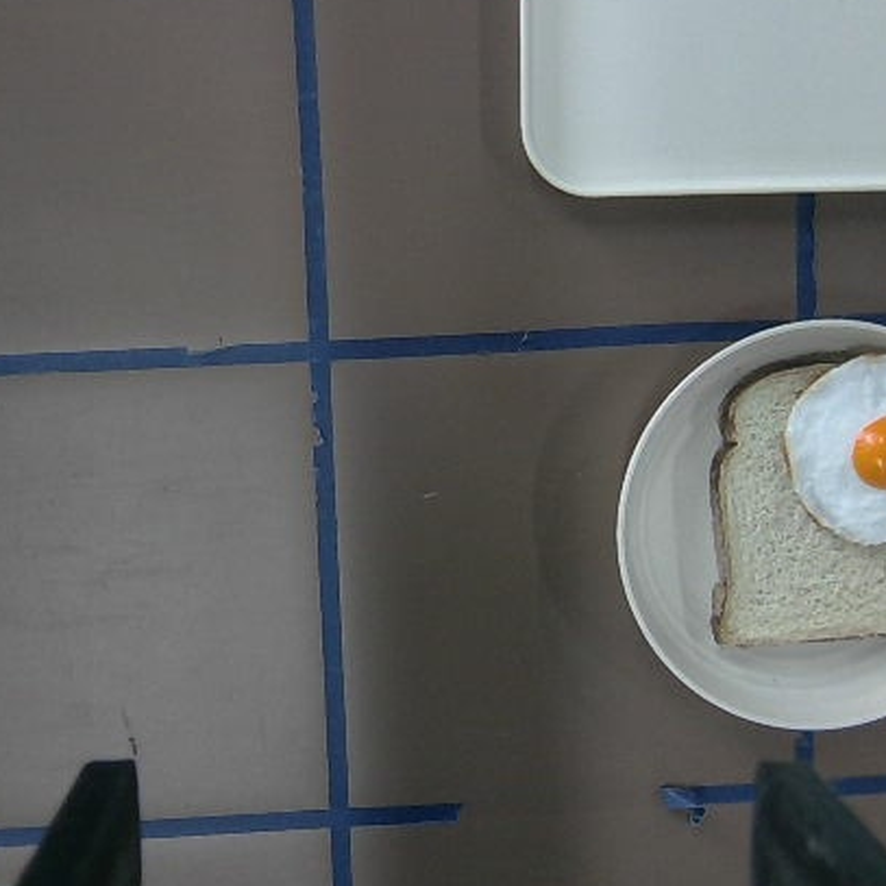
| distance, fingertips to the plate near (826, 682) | 41.4 cm |
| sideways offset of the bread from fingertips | 19.5 cm right |
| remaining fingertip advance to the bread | 32.7 cm |
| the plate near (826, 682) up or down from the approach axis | down |
